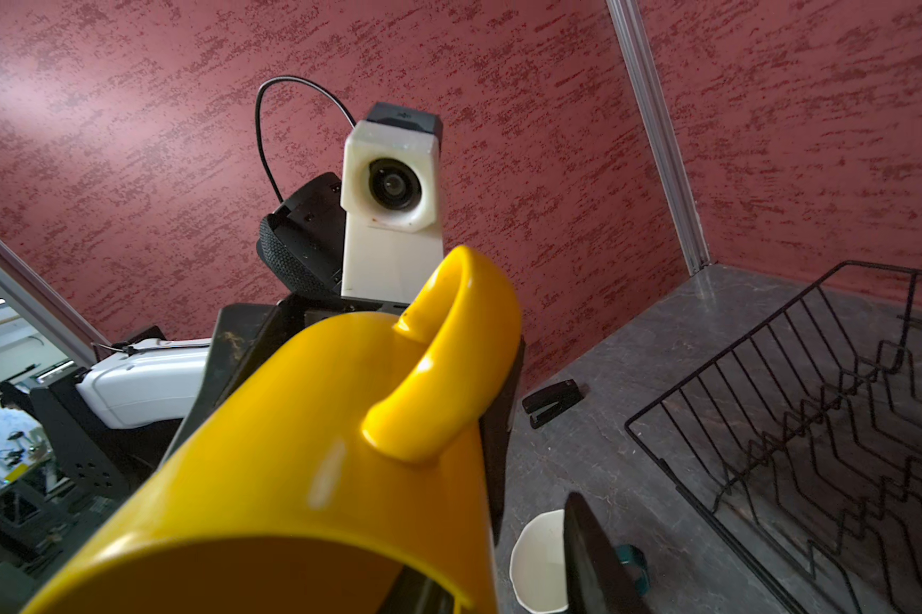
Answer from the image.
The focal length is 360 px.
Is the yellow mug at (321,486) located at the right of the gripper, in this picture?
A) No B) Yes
A) No
